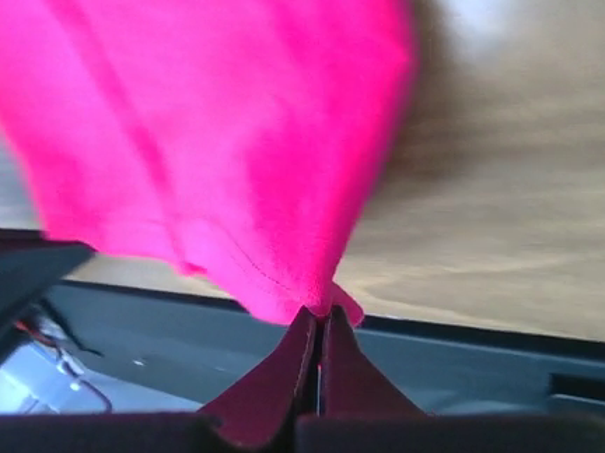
Quick check: how far is pixel 380,394 from pixel 497,60 in centimetres?
9.7 centimetres
Which of pixel 497,60 and pixel 420,143 is at the greater distance from the camera?
pixel 420,143
What's the depth to pixel 364,30 in centimetres?
14.7 centimetres
What is the distance between the camera and pixel 270,390 in centimetres?
8.8 centimetres
Could you estimate how far pixel 160,372 is from the camera in centimetres?
45.3 centimetres
Okay, pixel 380,394 versus pixel 551,392: which one's closer to the camera?
pixel 380,394
Taking depth into account, what's the distance between pixel 160,372 and pixel 551,392 in centimetres?
32.7 centimetres
